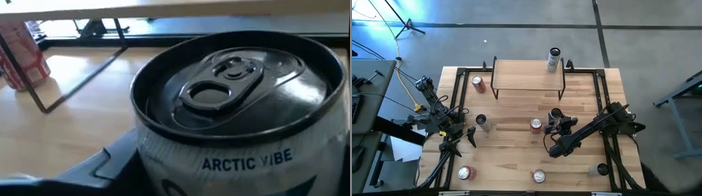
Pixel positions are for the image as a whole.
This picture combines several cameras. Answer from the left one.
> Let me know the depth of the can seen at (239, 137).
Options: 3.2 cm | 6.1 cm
6.1 cm
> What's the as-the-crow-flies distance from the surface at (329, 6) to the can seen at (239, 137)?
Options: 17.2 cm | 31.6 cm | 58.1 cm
17.2 cm
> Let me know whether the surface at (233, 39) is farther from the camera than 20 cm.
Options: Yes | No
No
